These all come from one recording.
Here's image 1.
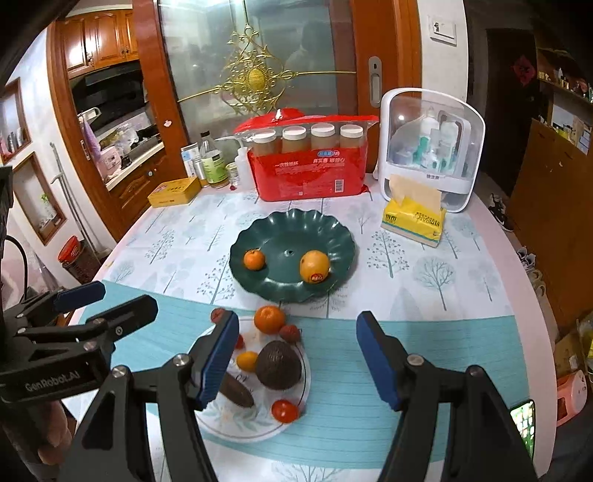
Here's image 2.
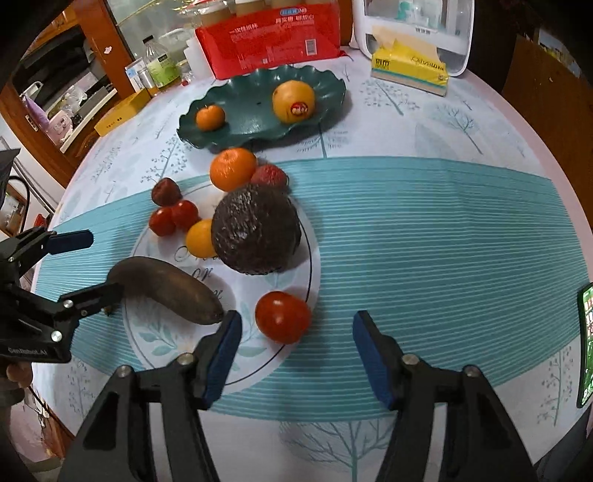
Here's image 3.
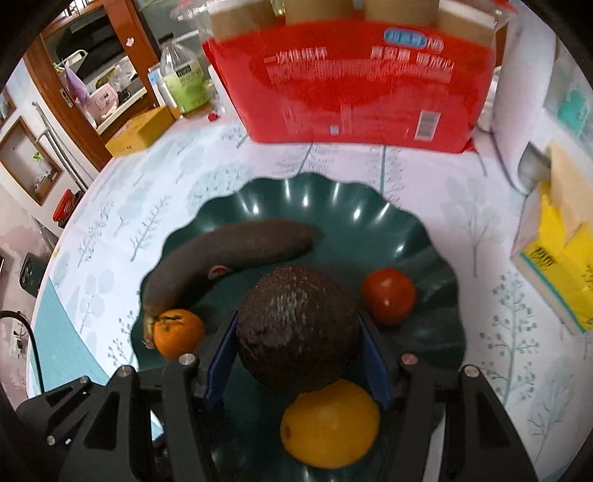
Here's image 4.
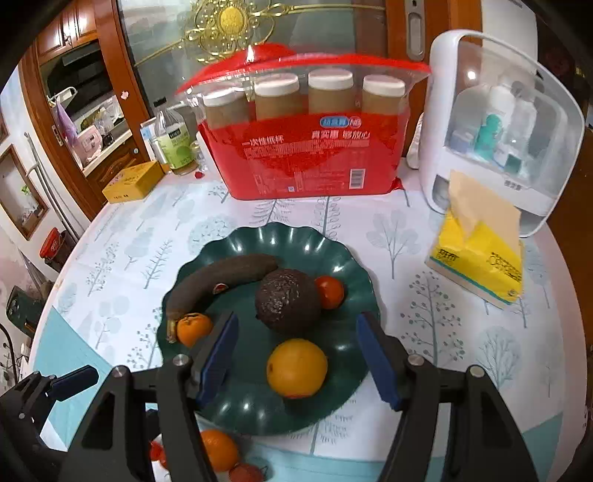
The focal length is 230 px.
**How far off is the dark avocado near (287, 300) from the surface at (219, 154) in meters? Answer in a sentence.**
Measured in 3D, the distance from the surface at (219, 154) to the dark avocado near (287, 300) is 0.225 m.

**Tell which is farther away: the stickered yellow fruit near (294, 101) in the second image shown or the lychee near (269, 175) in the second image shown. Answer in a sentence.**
Of the stickered yellow fruit near (294, 101) in the second image shown and the lychee near (269, 175) in the second image shown, the camera is farther from the stickered yellow fruit.

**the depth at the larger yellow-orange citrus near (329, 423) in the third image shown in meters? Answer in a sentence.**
The larger yellow-orange citrus near (329, 423) in the third image shown has a depth from the camera of 0.078 m.

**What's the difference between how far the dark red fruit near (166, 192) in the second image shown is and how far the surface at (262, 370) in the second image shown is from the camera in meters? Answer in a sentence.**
Subtracting the depth of the surface at (262, 370) in the second image shown from that of the dark red fruit near (166, 192) in the second image shown gives 0.057 m.

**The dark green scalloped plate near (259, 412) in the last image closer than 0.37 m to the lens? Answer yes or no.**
yes

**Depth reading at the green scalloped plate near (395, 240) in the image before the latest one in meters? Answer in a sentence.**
The green scalloped plate near (395, 240) in the image before the latest one is at a depth of 0.149 m.

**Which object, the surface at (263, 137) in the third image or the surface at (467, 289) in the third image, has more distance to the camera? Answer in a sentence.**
Comparing how far the surface at (263, 137) in the third image and the surface at (467, 289) in the third image are from the camera, the farther is the surface at (263, 137) in the third image.

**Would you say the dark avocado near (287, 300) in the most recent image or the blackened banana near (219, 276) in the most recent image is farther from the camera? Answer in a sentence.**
Between the blackened banana near (219, 276) in the most recent image and the dark avocado near (287, 300) in the most recent image, the one that lies farther from the camera is the blackened banana.

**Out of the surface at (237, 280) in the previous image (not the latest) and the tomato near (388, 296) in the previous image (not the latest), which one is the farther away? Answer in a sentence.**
Depth comparison of the surface at (237, 280) in the previous image (not the latest) and the tomato near (388, 296) in the previous image (not the latest): the farther is the surface at (237, 280) in the previous image (not the latest).

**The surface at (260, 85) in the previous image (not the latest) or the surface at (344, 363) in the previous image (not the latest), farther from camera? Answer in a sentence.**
Checking the surface at (260, 85) in the previous image (not the latest) against the surface at (344, 363) in the previous image (not the latest), the farther from the camera turns out to be the surface at (260, 85) in the previous image (not the latest).

